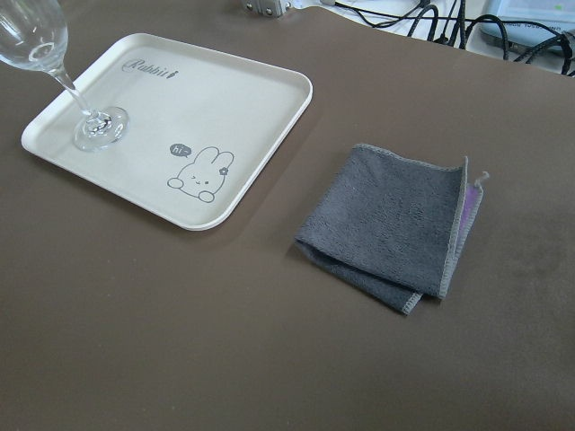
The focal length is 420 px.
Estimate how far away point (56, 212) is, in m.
0.438
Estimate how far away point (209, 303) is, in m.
0.352
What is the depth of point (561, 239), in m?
0.328
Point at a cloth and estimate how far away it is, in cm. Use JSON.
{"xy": [388, 228], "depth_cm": 35.0}
